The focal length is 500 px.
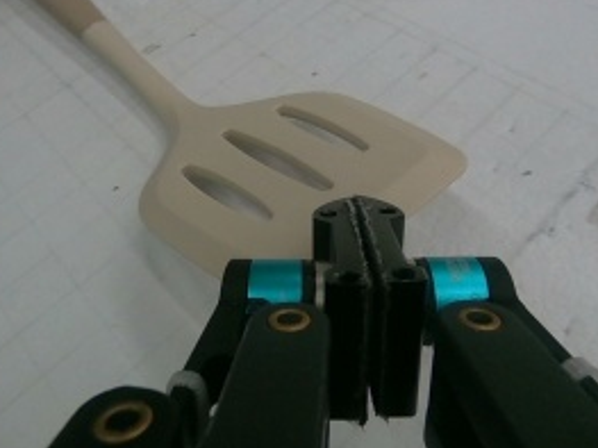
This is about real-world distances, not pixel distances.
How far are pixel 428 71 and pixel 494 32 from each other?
0.035 m

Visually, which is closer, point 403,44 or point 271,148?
point 271,148

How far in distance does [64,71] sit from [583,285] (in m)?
0.234

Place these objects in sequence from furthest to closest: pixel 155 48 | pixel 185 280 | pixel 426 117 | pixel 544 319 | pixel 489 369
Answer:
pixel 155 48
pixel 426 117
pixel 185 280
pixel 544 319
pixel 489 369

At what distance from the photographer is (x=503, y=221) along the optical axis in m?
0.160

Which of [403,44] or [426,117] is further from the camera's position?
[403,44]

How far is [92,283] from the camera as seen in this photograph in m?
0.170

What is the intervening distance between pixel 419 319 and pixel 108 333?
0.116 meters

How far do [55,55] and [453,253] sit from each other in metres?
0.211

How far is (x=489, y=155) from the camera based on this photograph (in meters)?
0.174

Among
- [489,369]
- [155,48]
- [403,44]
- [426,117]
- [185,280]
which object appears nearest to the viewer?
[489,369]

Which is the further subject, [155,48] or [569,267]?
[155,48]

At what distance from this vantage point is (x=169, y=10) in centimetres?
24.9

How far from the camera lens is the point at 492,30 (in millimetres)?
208

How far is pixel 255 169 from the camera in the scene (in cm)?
17.2

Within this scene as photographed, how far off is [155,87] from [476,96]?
5.27 inches

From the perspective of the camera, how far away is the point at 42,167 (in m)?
0.203

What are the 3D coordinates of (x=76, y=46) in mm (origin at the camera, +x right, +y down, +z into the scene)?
(-111, -88, 245)

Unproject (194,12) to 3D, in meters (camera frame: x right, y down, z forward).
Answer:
(-0.052, -0.105, 0.246)

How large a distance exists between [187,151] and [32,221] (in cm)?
6.6

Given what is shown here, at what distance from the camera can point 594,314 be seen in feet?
0.458

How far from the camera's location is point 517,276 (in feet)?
0.489

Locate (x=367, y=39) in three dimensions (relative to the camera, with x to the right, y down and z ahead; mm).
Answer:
(30, -81, 216)
